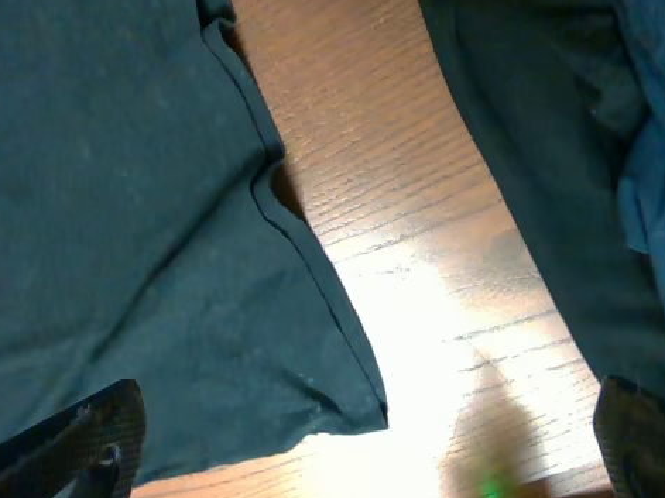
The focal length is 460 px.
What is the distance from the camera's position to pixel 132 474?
0.319 ft

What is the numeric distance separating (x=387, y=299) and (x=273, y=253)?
0.07 metres

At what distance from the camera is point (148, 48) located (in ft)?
0.80

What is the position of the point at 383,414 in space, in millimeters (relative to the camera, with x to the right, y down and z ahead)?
(33, 104, 287)

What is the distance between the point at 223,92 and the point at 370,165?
3.39 inches

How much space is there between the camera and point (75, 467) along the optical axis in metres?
0.08

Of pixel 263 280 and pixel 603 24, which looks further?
pixel 263 280

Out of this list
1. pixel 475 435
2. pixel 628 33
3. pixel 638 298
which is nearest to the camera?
pixel 628 33

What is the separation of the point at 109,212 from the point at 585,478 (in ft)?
1.10

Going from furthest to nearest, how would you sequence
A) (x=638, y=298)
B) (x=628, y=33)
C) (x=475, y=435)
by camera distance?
1. (x=475, y=435)
2. (x=638, y=298)
3. (x=628, y=33)

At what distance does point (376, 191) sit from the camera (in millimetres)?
246

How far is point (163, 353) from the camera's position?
29.9 cm

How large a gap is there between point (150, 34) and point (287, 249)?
0.13 m

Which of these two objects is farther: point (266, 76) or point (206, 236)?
point (206, 236)

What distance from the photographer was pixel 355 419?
0.29 metres

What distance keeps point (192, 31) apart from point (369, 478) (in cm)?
28.9

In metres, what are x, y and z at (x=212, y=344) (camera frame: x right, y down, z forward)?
(-0.074, 0.060, 0.291)

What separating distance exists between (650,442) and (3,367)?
37.4 cm

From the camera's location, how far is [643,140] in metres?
0.19

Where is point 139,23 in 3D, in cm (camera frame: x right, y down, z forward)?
(-9.9, -11.6, 24.1)

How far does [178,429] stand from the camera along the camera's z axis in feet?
1.03

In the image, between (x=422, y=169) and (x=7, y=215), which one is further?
(x=7, y=215)

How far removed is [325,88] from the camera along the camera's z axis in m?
0.23
